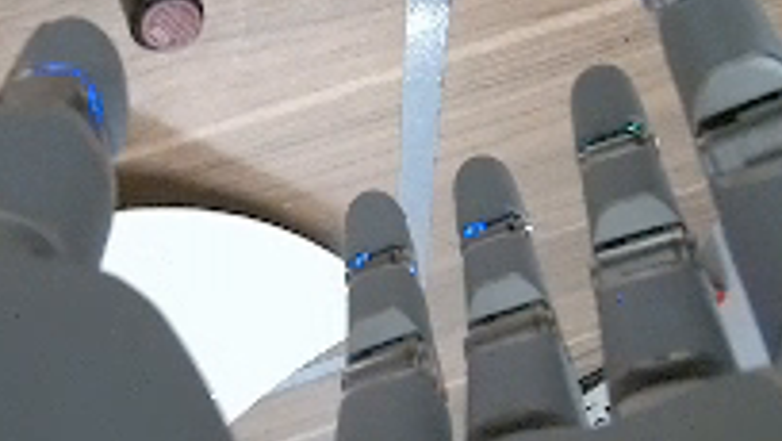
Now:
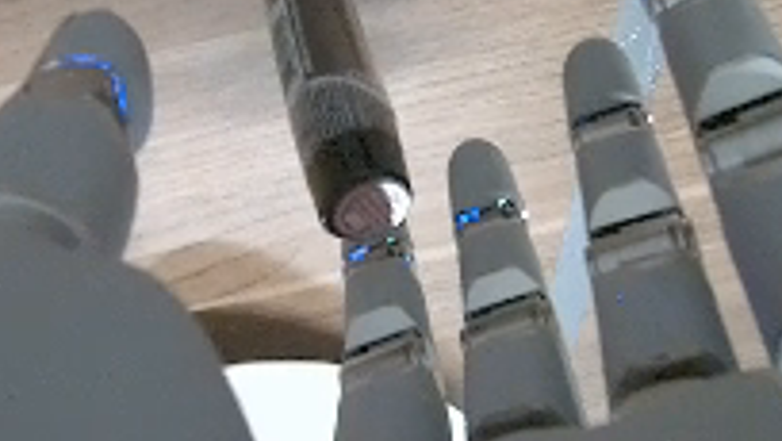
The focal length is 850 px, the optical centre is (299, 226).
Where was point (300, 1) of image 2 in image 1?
out of view
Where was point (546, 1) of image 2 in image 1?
out of view
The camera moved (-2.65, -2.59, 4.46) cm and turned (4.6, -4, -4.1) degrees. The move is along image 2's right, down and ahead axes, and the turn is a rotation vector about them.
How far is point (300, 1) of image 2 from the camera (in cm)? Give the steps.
Same point in image 1: out of view, so can't triangulate
Estimated depth ≈ 17.9 cm
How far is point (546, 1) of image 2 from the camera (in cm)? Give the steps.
Same point in image 1: out of view, so can't triangulate
Estimated depth ≈ 23.1 cm
